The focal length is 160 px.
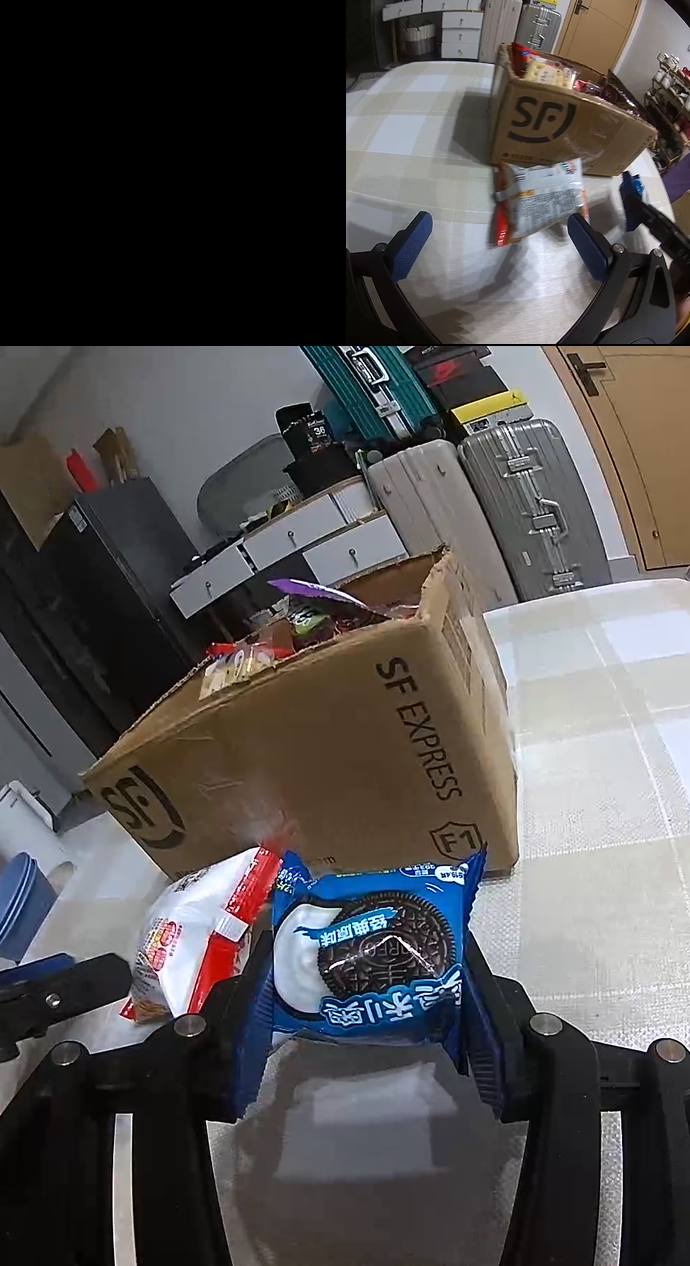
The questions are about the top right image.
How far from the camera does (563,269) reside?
0.157 m

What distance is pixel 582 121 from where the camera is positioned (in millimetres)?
159

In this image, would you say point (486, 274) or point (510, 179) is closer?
point (486, 274)

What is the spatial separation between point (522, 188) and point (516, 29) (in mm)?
1640

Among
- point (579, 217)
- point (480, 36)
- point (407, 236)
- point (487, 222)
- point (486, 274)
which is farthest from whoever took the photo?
point (480, 36)

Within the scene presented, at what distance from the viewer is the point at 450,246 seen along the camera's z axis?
143 mm

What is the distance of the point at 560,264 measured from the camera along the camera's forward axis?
0.525 ft

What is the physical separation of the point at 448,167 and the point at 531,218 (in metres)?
0.122

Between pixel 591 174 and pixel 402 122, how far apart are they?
0.333 meters

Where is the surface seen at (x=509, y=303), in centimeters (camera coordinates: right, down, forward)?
(-0.4, 13.1, 12.3)

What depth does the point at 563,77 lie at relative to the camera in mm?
196

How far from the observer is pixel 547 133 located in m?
0.170

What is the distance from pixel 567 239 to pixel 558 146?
4.41 inches

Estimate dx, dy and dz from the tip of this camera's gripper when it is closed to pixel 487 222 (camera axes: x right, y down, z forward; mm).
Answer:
(-18, 23, 38)

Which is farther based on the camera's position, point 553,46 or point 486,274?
point 553,46

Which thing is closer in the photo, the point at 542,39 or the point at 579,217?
the point at 579,217

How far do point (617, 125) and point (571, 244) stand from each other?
0.504ft

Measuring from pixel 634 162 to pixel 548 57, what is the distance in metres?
0.313

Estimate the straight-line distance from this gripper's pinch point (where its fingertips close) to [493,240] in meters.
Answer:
0.050

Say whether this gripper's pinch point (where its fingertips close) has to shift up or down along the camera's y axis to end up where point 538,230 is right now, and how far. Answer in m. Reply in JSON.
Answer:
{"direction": "down", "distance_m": 0.025}

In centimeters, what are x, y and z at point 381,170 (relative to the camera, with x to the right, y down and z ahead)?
(-18.1, -0.2, 16.1)

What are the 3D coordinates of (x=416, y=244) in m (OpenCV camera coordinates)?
(-0.059, 0.044, 0.076)

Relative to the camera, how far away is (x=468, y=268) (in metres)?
0.135

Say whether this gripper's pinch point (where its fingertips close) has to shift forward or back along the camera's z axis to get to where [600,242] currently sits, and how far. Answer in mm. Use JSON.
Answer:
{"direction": "back", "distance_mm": 54}

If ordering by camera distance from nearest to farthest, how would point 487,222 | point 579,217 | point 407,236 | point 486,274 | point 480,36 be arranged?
point 407,236
point 579,217
point 486,274
point 487,222
point 480,36

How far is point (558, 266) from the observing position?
15.8 cm

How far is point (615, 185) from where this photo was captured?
0.262 metres
